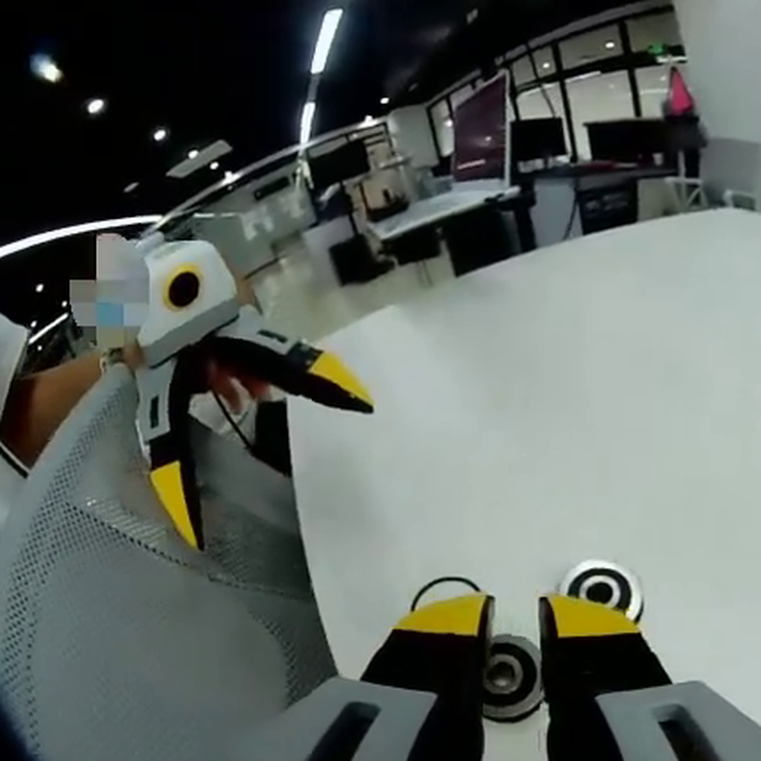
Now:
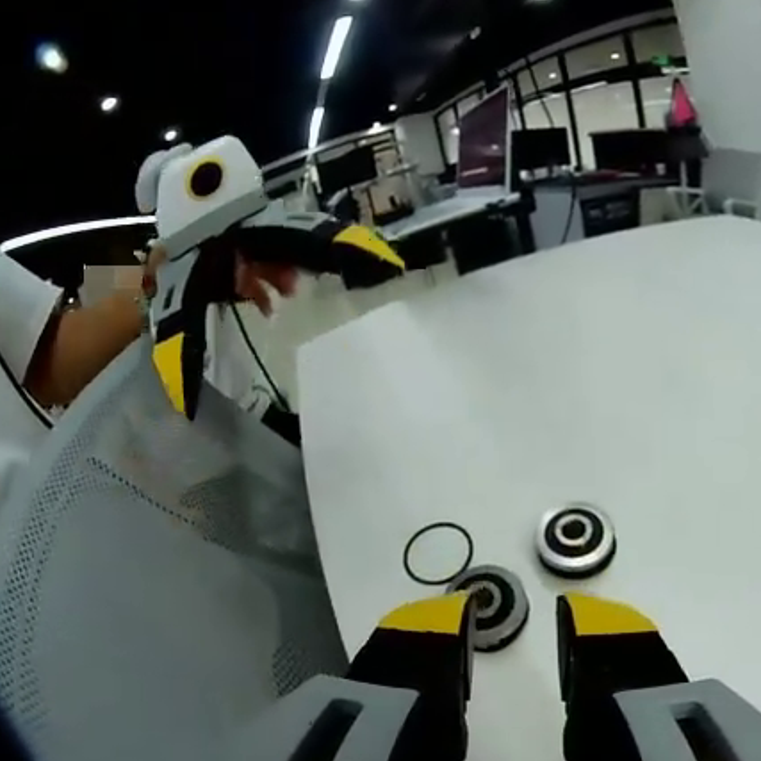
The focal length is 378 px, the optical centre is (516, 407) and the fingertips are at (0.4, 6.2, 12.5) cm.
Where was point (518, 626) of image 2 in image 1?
[538, 699]
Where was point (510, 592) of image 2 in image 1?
[531, 664]
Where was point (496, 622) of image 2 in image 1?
[518, 698]
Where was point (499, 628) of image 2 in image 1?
[521, 703]
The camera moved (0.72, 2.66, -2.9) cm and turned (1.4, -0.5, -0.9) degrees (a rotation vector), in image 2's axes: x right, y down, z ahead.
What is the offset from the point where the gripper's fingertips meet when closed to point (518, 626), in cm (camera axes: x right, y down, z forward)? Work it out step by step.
Same point in image 1: (538, 699)
Lens distortion: too large to triangulate
Estimated depth ≈ 15.4 cm
Right of the camera ≈ 0.1 cm
Down from the camera ≈ 10.1 cm
Offset = (right, down, depth) − fingertips = (0.1, 10.1, 15.4) − (0.4, 6.2, 12.5) = (-0.3, 3.9, 2.9) cm
Between the fingers? no
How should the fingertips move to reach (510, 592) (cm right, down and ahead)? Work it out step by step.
Same point in image 1: (531, 664)
Lens distortion: too large to triangulate
Estimated depth ≈ 16.4 cm
Right of the camera ≈ -0.3 cm
Down from the camera ≈ 8.8 cm
Offset = (right, down, depth) − fingertips = (-0.3, 8.8, 16.4) − (0.4, 6.2, 12.5) = (-0.7, 2.6, 3.9) cm
Between the fingers? no
